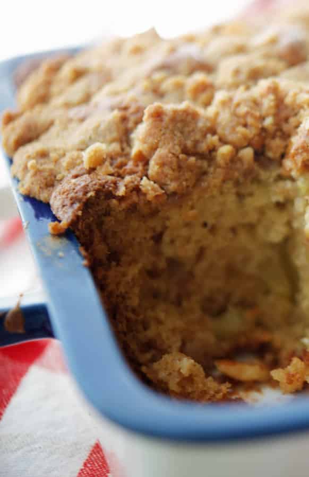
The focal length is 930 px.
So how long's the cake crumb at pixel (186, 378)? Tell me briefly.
Maybe 25 millimeters.
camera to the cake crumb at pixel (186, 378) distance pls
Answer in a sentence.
I'd estimate 266 millimeters.
